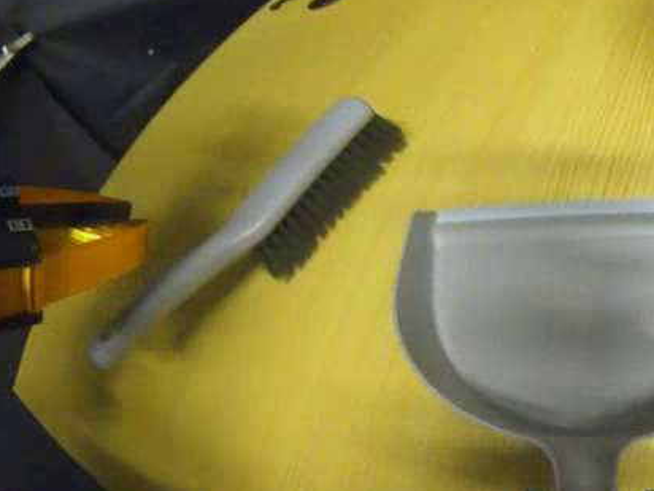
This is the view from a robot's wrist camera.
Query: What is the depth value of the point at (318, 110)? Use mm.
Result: approx. 432 mm
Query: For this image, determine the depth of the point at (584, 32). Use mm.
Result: approx. 335 mm
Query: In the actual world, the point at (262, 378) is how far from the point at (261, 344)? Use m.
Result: approx. 0.026 m
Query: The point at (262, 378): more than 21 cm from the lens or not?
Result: yes
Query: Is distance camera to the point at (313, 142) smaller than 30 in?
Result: yes
